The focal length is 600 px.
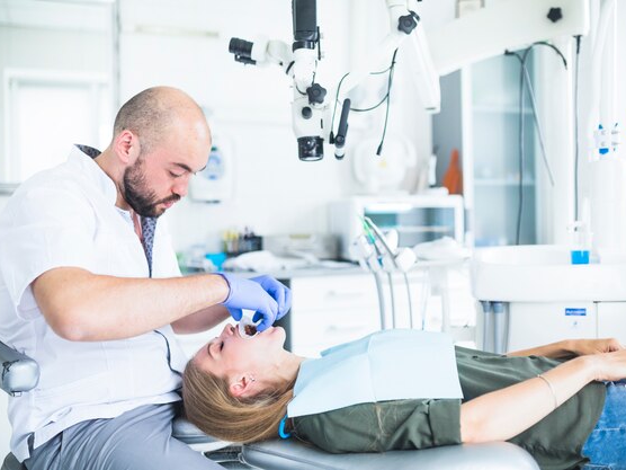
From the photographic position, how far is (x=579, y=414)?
1.29 m

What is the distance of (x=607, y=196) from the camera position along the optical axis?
1.77 m

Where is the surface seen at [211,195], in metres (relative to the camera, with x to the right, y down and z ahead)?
(-0.53, -0.20, 3.10)

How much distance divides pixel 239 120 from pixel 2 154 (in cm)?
116

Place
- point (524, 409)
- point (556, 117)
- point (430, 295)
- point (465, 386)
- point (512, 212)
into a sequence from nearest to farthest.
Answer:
point (524, 409)
point (465, 386)
point (556, 117)
point (430, 295)
point (512, 212)

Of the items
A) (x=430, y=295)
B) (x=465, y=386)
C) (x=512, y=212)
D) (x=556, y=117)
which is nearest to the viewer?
(x=465, y=386)

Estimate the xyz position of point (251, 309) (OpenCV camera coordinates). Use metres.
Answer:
(-0.14, 0.16, 1.33)

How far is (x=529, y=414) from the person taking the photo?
1148mm

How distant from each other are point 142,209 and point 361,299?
1.56 meters

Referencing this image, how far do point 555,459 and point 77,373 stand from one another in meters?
1.03

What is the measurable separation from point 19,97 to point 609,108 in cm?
252

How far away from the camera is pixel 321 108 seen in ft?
4.96

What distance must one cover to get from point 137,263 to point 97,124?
1.77 m

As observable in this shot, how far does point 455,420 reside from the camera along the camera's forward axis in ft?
3.53

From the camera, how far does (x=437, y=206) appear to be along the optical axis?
10.4 feet

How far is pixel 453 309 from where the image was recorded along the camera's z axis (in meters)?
3.02

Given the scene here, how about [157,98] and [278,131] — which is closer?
[157,98]

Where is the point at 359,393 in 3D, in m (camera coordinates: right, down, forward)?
(0.09, 0.31, 1.16)

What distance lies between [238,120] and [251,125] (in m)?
0.09

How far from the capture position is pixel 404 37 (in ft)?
5.00

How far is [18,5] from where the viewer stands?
9.28 feet

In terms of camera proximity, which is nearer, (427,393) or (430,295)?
(427,393)
